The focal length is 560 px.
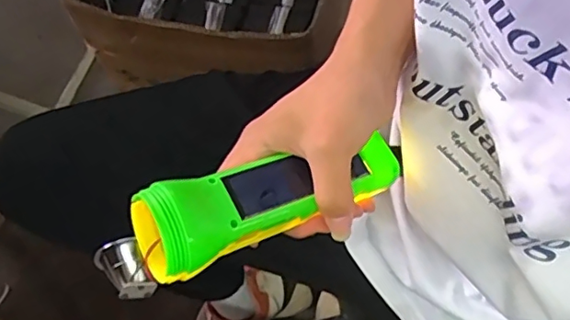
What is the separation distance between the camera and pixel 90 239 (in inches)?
25.86

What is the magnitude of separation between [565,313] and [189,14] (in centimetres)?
68.6

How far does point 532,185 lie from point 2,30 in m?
1.282

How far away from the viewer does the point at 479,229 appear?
0.376 m

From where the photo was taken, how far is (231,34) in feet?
2.636

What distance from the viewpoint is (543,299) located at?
33.6 cm

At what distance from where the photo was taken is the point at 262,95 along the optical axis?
0.565 m

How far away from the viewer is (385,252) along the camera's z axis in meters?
0.442

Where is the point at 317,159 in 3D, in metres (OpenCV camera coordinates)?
(0.018, 0.000, 0.317)

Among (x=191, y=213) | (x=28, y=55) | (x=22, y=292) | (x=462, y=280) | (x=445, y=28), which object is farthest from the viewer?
(x=28, y=55)

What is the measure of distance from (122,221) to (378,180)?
1.294 ft

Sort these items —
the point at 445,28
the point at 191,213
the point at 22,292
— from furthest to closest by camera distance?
1. the point at 22,292
2. the point at 445,28
3. the point at 191,213

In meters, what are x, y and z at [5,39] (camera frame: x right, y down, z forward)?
(-0.635, -0.274, 1.278)

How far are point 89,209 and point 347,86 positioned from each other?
1.363 ft

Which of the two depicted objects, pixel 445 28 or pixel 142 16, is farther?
pixel 142 16

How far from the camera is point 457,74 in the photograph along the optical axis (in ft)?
1.164

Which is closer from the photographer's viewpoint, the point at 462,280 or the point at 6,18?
the point at 462,280

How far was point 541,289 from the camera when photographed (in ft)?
1.101

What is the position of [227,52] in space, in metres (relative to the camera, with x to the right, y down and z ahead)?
(-0.083, -0.155, 0.816)

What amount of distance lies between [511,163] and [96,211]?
477mm

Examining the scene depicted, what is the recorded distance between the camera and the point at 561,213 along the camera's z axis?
29.0 centimetres

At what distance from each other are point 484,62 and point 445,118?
5.6cm

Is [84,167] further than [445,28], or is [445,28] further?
[84,167]
